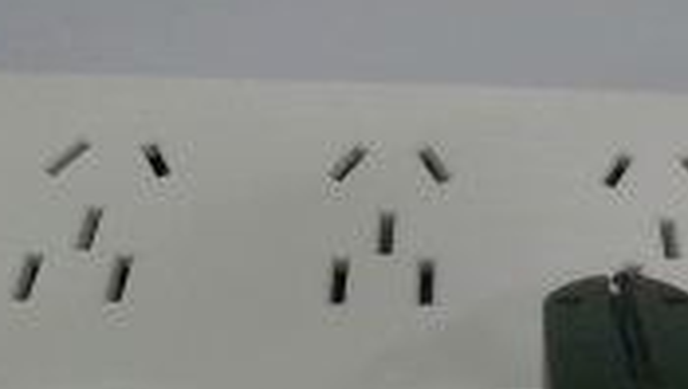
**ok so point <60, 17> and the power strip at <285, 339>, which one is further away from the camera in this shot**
point <60, 17>

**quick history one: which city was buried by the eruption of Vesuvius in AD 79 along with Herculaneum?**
Pompeii was buried in that eruption.

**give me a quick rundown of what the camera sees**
A pale panel with repeating groups of dark outlet slots runs across the view, with a plain grey-blue area above it. A dark, split-tipped object pokes in at the bottom right, covering part of the last group. The image is a bit blurry and dim.

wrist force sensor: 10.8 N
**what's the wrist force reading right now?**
10.8 N

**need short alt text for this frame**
Close-up of a white power strip's sockets

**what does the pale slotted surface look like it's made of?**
Smooth plastic

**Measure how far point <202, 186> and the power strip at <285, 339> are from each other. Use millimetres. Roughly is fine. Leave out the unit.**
32

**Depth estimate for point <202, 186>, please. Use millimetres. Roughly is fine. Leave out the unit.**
142

